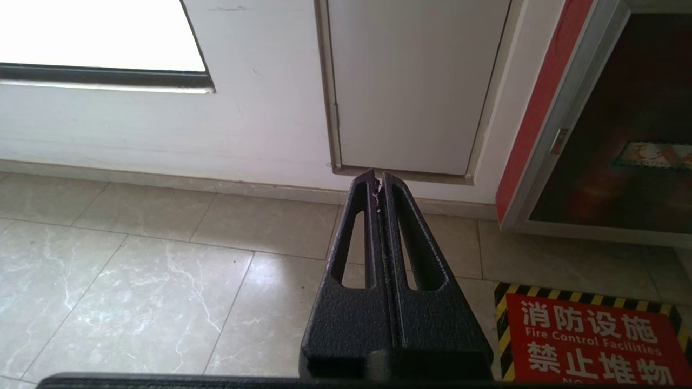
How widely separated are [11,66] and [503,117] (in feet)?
6.19

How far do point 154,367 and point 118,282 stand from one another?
0.40 meters

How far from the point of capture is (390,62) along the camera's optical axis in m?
1.10

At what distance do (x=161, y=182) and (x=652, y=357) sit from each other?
6.503 feet

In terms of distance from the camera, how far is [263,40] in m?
1.09

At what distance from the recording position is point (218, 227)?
1.49 meters

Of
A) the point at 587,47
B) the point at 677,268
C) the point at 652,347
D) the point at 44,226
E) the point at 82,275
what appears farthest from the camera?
the point at 44,226

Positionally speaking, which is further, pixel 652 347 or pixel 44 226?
pixel 44 226

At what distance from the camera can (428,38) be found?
3.379 feet

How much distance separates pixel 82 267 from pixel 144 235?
254mm

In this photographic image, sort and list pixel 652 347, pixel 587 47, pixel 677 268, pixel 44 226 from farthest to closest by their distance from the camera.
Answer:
pixel 44 226 > pixel 677 268 > pixel 652 347 > pixel 587 47

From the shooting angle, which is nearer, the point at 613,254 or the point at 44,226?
the point at 613,254

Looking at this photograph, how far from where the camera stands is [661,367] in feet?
3.45

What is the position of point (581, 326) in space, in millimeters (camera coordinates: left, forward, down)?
(-780, 1145, 420)

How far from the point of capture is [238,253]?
1402mm

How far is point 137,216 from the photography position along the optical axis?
1.54m

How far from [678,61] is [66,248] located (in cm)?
210.9

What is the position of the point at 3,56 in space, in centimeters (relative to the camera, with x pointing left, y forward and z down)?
(136.1, 137.6, -57.0)

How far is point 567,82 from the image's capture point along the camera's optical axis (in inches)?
33.07

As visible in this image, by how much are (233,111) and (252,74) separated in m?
0.18

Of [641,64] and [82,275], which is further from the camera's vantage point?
[82,275]

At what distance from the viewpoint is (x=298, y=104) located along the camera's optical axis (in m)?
1.24

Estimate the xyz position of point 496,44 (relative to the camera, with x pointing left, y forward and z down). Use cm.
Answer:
(-43.6, 100.9, -45.3)
